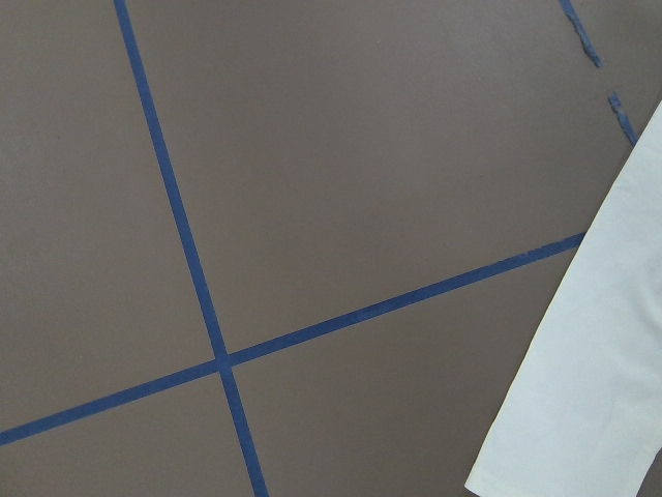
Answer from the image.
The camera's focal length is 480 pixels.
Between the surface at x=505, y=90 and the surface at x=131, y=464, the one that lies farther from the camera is the surface at x=505, y=90.
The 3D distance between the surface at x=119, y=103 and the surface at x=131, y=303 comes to 18.0cm.
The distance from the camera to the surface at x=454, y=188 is 41.8cm.
